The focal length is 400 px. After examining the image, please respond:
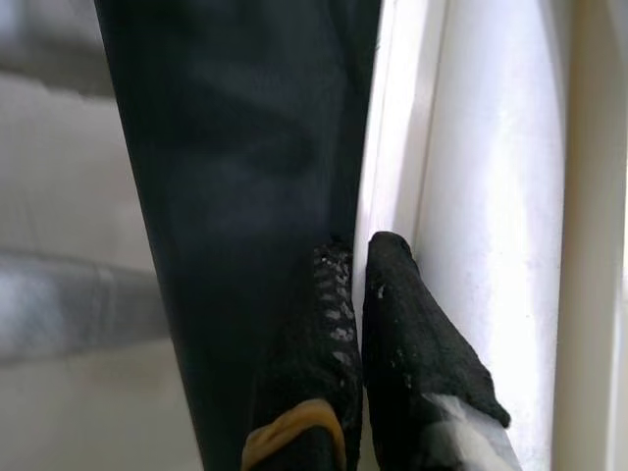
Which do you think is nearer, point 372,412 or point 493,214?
point 372,412

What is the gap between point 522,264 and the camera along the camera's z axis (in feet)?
0.296

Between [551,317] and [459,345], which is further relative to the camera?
[551,317]

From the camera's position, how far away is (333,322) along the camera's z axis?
0.207 ft

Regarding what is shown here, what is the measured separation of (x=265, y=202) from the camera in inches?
4.42

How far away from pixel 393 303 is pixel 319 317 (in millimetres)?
13

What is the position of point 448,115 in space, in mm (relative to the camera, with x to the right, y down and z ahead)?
(35, -30, 102)

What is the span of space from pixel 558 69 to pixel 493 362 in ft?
0.254

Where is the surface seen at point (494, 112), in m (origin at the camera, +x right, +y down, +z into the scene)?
(0.046, -0.031, 0.100)

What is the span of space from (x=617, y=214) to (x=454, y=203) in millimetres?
38

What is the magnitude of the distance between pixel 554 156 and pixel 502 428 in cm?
7.1

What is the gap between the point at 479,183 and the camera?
0.316 ft

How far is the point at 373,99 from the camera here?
0.093 m

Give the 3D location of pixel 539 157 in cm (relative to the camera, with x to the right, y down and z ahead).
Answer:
(5.6, -1.8, 9.7)

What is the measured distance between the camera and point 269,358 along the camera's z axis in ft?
0.205

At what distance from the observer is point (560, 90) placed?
0.335 ft

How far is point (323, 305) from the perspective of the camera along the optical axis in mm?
66

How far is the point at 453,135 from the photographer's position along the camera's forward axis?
3.96 inches

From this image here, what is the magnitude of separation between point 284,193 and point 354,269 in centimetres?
4.0

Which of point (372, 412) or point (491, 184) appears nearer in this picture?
point (372, 412)
